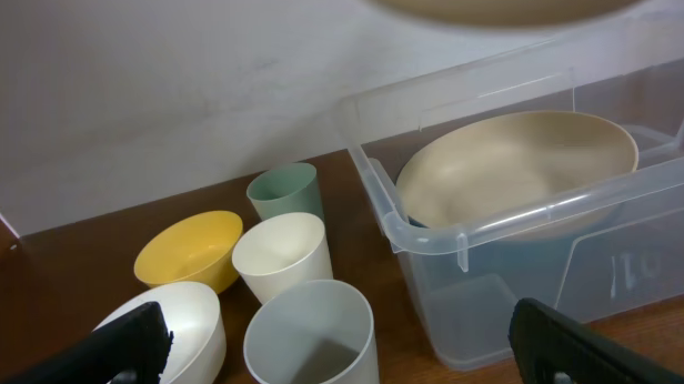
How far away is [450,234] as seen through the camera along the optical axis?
0.171 metres

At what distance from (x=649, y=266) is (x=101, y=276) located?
563 millimetres

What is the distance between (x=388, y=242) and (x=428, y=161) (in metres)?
0.101

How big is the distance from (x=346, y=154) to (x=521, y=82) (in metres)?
0.283

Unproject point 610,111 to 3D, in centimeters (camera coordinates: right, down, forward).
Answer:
(33.1, -9.9, 44.0)

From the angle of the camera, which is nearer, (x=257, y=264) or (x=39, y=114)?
(x=257, y=264)

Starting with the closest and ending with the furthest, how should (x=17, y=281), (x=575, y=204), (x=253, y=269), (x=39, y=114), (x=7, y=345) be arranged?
(x=575, y=204) < (x=253, y=269) < (x=7, y=345) < (x=17, y=281) < (x=39, y=114)

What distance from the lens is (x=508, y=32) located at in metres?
0.563

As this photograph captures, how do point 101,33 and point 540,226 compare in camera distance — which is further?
point 101,33

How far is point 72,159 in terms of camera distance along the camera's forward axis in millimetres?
586

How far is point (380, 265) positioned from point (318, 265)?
0.106m

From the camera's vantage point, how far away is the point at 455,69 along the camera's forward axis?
0.395 metres

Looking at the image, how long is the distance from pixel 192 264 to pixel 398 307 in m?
0.254

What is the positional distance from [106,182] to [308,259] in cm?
51.5

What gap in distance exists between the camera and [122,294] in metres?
0.421

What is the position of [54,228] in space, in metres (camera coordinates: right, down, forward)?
(-0.510, 0.064, 0.636)

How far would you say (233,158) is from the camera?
24.02 inches

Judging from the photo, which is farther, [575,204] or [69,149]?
[69,149]

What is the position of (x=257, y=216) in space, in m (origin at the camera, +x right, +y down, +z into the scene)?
(-0.117, 0.035, 0.499)

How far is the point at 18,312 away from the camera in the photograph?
0.441 m

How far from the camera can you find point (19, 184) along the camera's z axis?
23.58 inches

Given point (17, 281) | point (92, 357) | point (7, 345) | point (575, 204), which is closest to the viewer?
point (92, 357)

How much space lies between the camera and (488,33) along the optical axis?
561 mm
